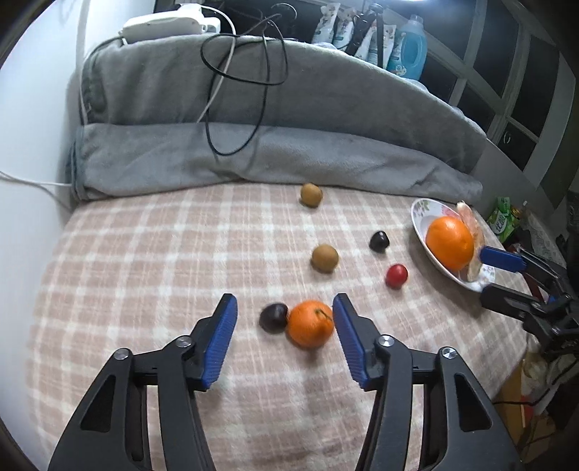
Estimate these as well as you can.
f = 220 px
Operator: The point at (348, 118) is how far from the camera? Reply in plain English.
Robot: Approximately 300 millimetres.
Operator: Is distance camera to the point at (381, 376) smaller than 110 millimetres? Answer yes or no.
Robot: yes
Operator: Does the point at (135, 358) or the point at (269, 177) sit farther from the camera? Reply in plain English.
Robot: the point at (269, 177)
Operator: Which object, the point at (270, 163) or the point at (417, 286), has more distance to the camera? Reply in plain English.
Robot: Looks like the point at (270, 163).
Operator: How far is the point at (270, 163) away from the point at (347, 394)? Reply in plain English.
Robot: 271 millimetres or so.
